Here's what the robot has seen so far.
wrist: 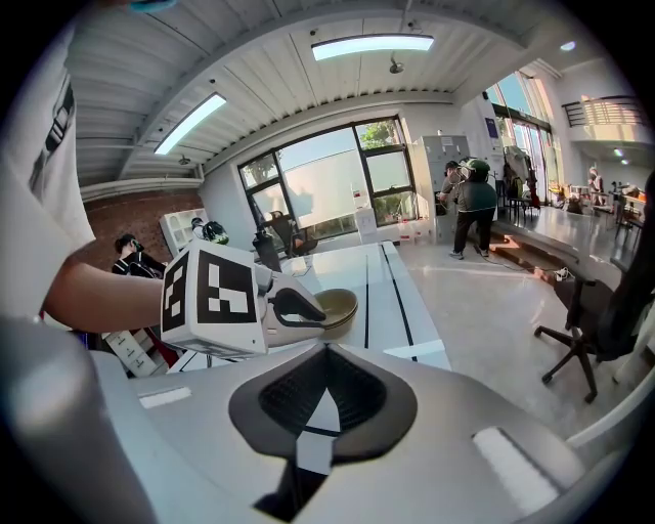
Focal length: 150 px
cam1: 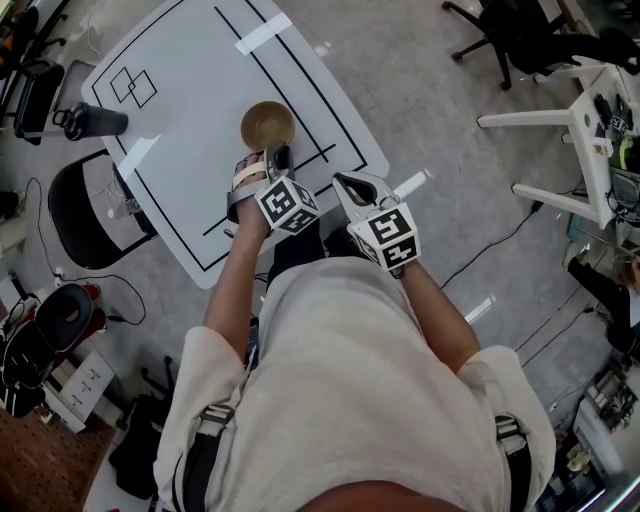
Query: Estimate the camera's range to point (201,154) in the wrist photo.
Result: 217 cm
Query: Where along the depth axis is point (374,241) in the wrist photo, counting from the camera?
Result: 267 cm
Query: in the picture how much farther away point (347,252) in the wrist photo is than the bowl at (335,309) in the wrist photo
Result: 42 cm
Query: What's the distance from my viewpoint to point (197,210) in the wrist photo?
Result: 272 cm
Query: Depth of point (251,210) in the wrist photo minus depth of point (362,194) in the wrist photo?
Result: 87 cm
